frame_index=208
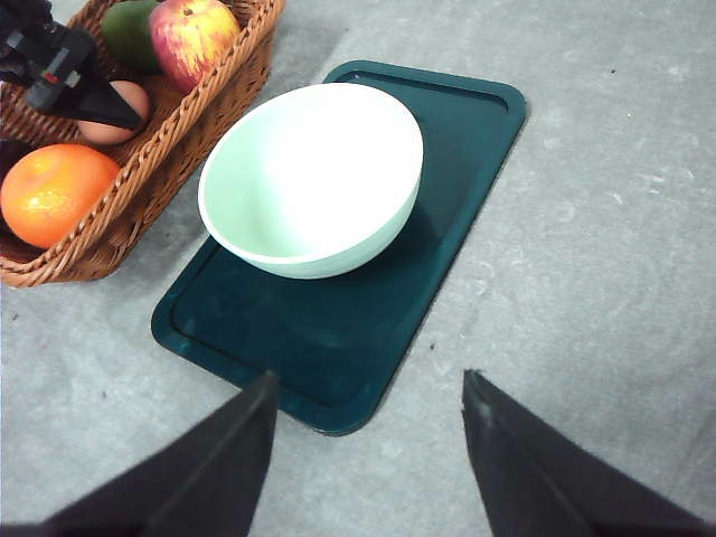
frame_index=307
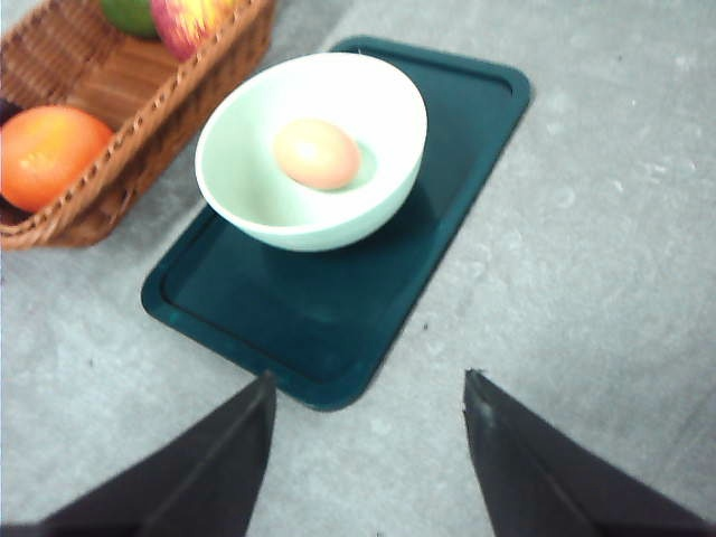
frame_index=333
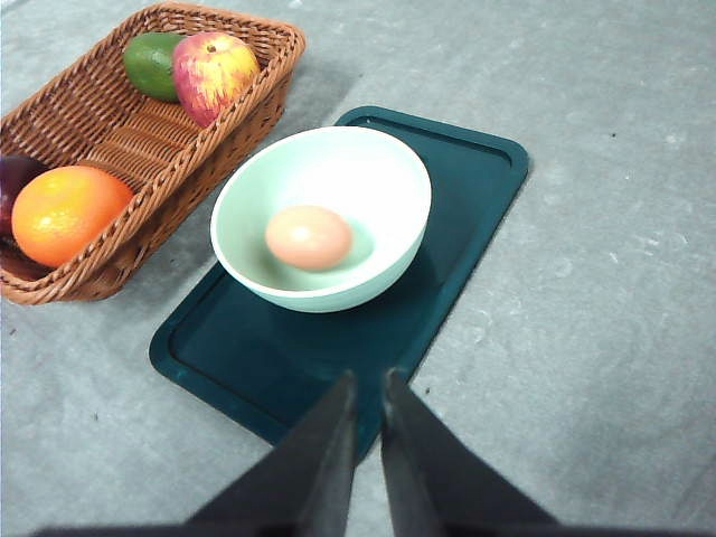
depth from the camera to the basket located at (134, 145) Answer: Approximately 45.1 centimeters.
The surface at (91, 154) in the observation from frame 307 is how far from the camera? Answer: Approximately 32.5 centimeters.
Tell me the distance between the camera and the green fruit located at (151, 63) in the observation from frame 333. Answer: Approximately 43.0 centimeters.
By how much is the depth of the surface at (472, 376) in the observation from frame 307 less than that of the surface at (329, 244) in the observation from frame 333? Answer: 19.4 centimeters.
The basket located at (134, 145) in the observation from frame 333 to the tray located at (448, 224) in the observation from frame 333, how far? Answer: Approximately 29.1 centimeters.
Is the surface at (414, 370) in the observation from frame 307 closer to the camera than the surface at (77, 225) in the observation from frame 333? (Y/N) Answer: Y.
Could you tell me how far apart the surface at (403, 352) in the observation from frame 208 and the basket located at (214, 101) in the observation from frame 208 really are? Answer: Approximately 23.4 centimeters.
